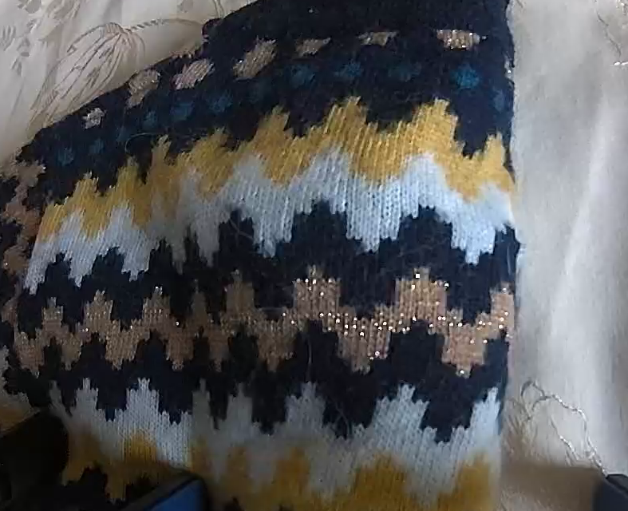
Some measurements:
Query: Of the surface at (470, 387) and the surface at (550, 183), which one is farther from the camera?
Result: surface at (550, 183)
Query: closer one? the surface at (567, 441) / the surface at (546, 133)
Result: surface at (567, 441)
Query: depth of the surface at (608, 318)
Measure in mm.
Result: 132
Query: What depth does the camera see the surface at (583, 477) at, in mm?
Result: 123
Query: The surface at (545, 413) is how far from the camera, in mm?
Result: 131
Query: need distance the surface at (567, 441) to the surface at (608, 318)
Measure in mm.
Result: 32
